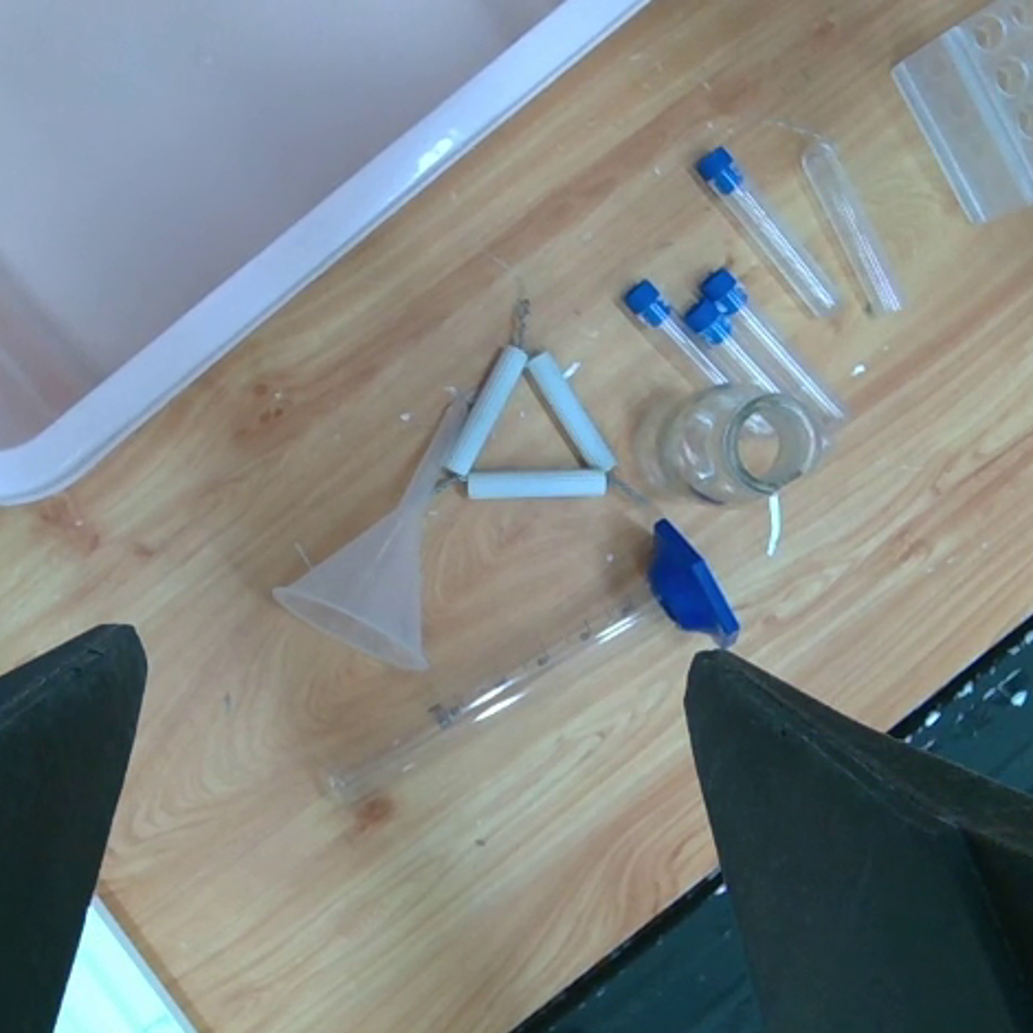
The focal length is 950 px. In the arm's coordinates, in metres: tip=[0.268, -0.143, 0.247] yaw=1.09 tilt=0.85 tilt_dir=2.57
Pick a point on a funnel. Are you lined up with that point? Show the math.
Funnel: pixel (354, 598)
Where the gripper would land if lowered vertically: (360, 572)
Offset right in the picture ≈ -0.003 m
Offset up in the picture ≈ -0.010 m
Picture right, in the arm's axes = (cos(yaw), sin(yaw)) = (cos(1.09), sin(1.09)) = (0.462, 0.887)
Picture up, in the arm's axes = (-sin(yaw), cos(yaw)) = (-0.887, 0.462)
Move = offset right * picture right + offset up * picture up = -0.003 * (0.462, 0.887) + (-0.010) * (-0.887, 0.462) = (0.007, -0.007) m
New position = tip + move = (0.268, -0.143) + (0.007, -0.007) = (0.275, -0.150) m
Distance to move = sqrt(0.007^2 + (-0.007)^2) = 0.010 m
Lined up (within 0.02 m)? 0.010 < 0.02, so yes
